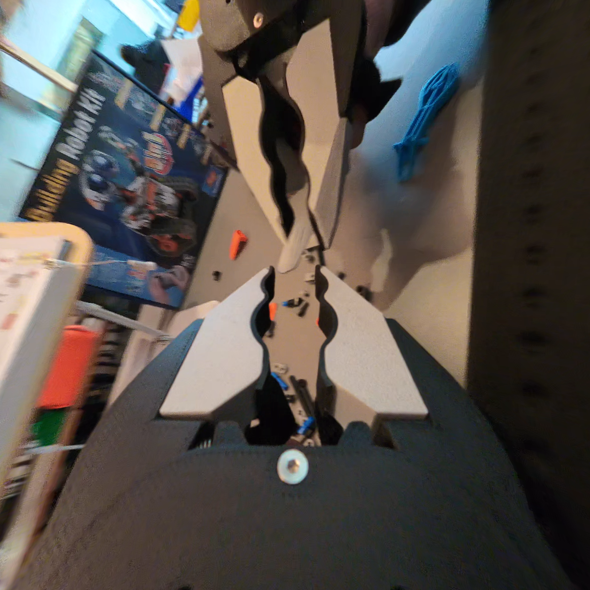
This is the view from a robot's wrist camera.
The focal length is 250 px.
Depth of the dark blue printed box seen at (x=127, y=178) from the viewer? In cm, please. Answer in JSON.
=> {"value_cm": 37.8}
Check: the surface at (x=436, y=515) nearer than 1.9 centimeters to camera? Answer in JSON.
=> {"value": false}
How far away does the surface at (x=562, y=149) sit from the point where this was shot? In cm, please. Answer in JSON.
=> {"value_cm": 12.3}
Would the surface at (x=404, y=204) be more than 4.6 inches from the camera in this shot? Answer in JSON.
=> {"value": true}
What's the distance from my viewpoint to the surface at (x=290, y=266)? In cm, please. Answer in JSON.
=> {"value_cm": 13.7}
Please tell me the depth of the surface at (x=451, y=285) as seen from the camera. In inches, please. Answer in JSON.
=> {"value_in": 6.2}
